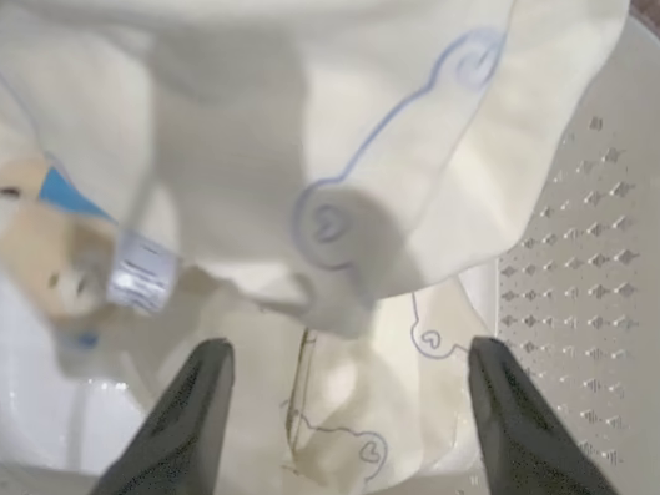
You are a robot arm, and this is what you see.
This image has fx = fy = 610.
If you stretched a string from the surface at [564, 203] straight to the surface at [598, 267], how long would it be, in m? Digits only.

0.027

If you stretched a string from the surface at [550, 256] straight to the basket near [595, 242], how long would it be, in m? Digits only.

0.026

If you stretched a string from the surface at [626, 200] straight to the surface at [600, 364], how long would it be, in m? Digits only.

0.055

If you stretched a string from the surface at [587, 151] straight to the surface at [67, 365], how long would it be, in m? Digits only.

0.240

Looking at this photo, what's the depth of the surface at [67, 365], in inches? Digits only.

11.2

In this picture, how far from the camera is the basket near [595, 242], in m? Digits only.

0.201

